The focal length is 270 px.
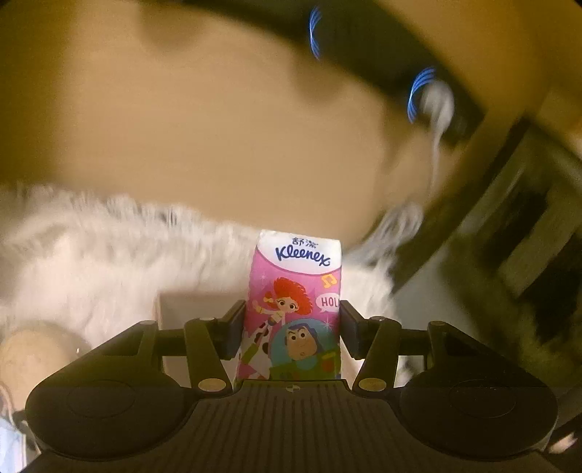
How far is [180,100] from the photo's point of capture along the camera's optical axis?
205 millimetres

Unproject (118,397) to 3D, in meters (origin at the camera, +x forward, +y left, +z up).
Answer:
(0.047, 0.043, -0.038)

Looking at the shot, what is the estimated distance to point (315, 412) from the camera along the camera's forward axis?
52mm

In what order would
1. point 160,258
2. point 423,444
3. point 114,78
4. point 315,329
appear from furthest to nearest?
point 160,258
point 114,78
point 315,329
point 423,444

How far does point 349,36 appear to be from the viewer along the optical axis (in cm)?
18.9

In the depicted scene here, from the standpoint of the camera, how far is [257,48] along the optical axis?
19.4 cm

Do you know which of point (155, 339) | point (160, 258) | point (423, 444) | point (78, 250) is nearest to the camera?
point (423, 444)

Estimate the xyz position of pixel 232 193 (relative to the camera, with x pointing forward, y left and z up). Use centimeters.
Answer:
(30.0, 7.2, 5.3)

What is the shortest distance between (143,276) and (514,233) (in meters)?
0.461

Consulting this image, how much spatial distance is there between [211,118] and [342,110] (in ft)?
0.448

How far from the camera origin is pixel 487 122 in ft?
1.071

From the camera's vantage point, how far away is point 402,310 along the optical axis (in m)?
0.402

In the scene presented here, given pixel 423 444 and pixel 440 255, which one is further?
pixel 440 255

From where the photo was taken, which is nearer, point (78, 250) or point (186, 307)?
point (78, 250)

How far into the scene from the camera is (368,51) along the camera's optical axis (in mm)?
204

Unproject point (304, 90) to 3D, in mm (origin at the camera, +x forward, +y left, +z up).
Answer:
(237, -8, 147)

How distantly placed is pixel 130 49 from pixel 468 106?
1.286ft

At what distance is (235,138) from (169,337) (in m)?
0.218

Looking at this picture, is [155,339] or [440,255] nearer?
[155,339]

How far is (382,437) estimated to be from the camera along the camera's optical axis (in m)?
0.043

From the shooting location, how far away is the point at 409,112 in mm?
268

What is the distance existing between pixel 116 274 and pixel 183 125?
157 mm

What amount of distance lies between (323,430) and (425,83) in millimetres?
310
